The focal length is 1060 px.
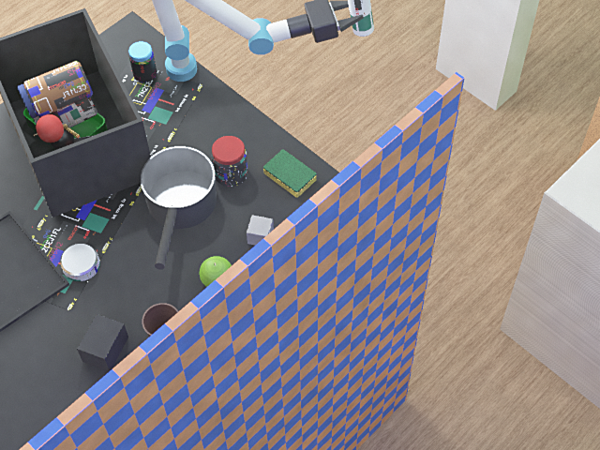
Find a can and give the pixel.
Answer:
(80, 262)

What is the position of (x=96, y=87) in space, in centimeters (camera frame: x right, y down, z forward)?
(-51.8, -34.9, 268.2)

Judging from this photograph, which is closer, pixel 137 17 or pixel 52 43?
pixel 52 43

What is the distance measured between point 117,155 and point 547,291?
130.0 cm

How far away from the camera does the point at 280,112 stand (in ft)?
12.533

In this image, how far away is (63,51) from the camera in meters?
2.599

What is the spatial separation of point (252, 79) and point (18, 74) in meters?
1.419

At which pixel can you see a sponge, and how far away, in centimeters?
(290,172), 250.5 centimeters

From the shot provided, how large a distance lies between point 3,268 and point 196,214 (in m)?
0.455

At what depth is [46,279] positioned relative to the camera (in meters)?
2.386

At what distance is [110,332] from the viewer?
2244mm

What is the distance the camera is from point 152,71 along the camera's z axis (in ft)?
8.748

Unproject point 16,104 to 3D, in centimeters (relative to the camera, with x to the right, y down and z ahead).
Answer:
(-71.4, -30.3, 265.6)

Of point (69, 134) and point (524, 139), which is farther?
point (524, 139)

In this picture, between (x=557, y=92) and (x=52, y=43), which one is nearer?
(x=52, y=43)

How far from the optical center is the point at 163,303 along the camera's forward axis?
7.426 ft

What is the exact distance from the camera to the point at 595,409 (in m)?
3.198

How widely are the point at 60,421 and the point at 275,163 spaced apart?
1.070m

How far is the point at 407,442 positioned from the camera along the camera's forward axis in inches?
123.99
